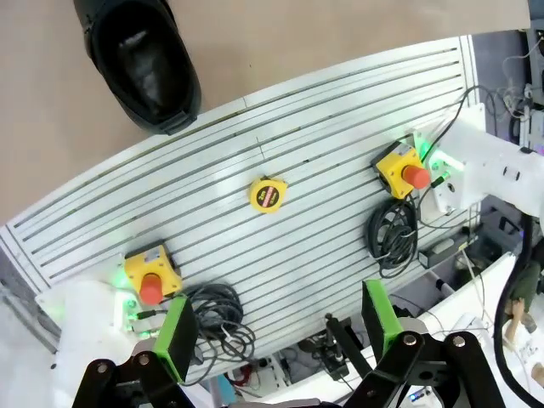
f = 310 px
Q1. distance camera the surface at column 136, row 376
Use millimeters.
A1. 88 mm

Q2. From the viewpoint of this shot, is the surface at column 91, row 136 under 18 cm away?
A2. No

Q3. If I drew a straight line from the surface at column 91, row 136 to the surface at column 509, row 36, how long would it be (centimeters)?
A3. 249.9 cm

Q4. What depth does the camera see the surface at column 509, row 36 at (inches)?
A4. 58.3 in

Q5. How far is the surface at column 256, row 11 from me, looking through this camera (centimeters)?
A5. 31.2 cm

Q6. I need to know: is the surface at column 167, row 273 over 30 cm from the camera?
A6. Yes

